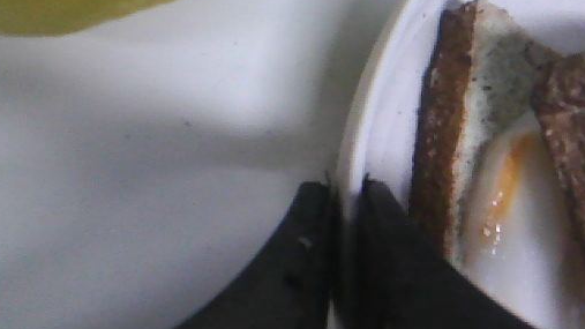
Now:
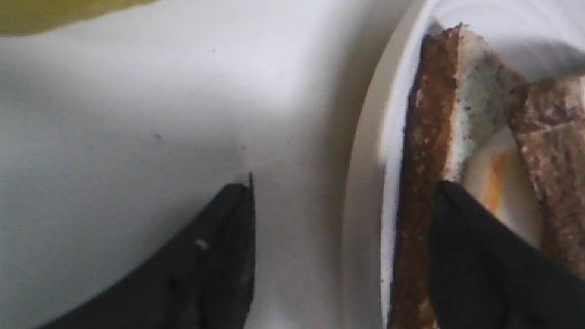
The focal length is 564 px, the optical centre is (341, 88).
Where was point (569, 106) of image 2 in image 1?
moved
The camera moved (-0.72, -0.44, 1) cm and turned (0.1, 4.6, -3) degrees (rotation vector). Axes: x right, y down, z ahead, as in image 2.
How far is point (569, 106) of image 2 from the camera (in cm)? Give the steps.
In image 1: it moved, so can't triangulate
Depth: about 14.6 cm
